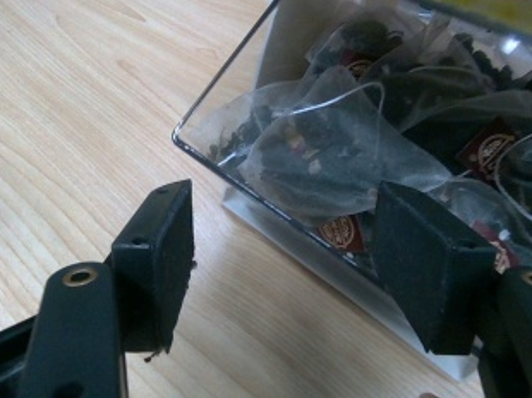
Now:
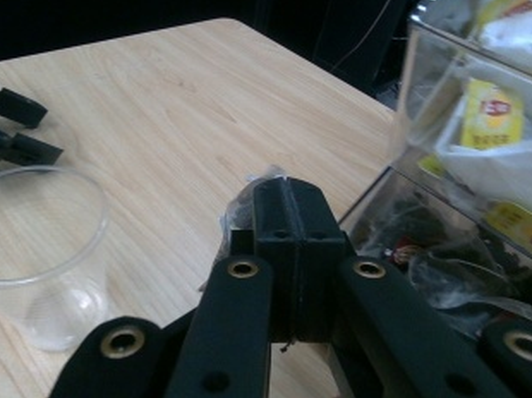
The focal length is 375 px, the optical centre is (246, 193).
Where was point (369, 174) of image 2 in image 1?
hidden
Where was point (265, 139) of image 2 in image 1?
[180, 35]
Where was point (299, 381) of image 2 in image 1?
[205, 316]
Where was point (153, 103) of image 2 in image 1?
[39, 11]
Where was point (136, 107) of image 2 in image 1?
[17, 17]
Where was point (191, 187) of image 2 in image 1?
[78, 99]
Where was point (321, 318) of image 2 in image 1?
on the gripper
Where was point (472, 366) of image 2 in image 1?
on the gripper
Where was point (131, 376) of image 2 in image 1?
on the gripper
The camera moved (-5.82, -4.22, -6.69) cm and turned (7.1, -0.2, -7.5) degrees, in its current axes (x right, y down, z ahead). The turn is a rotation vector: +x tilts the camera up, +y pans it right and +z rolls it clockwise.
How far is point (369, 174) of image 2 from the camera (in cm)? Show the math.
Same point in image 1: hidden, so can't triangulate
Depth ≈ 37.7 cm
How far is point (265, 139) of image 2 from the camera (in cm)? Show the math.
Same point in image 1: (180, 35)
Lens distortion: small
Without the rotation = (180, 35) rotated by (-7.1, 0.2, 7.5) degrees = (201, 80)
Disparity in x = 201 − 265 = -64 px
Pixels from centre = 201 − 246 = -45 px
Depth = (focal length × move right − pixels from centre × move ahead) / disparity = (375 × (-5.82) − (-45) × (-6.69)) / (-64) = (-2182.5 − 301.05) / (-64) = -2483.55 / (-64) = 38.8 cm
